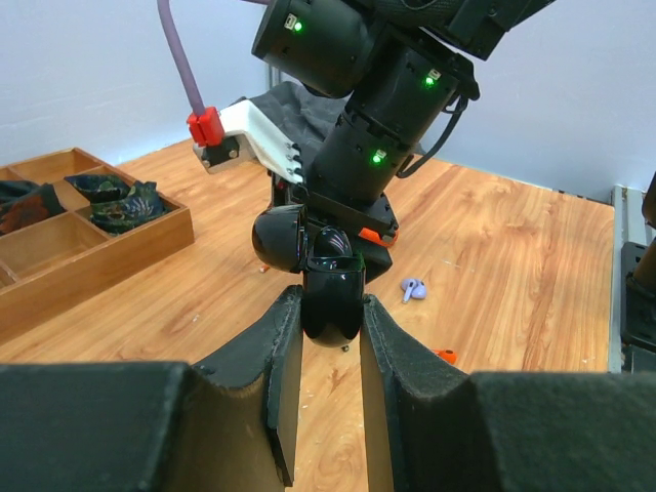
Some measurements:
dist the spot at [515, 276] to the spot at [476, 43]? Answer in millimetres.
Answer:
Estimated: 313 mm.
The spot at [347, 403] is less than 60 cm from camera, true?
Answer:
Yep
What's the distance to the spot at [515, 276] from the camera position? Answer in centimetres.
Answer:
Close to 46.5 cm.
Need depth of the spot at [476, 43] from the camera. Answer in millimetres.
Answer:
Roughly 222 mm.
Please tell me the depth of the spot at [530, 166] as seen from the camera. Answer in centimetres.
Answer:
Around 74.1 cm.
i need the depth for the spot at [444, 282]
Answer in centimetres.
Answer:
Estimated at 44.9 cm.
